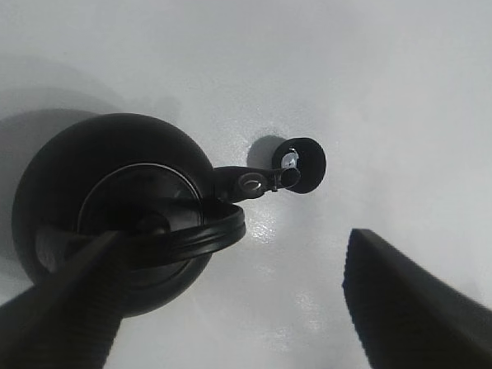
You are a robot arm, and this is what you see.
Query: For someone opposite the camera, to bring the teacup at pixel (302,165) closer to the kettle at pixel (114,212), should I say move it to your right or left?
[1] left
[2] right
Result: 2
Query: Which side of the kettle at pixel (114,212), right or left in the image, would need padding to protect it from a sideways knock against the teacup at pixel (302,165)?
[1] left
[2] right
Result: 2
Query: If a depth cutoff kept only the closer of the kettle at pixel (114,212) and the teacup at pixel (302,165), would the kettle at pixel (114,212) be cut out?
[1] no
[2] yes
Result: 1
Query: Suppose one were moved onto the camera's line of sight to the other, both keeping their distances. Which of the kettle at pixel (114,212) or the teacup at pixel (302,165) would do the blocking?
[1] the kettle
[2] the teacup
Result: 1
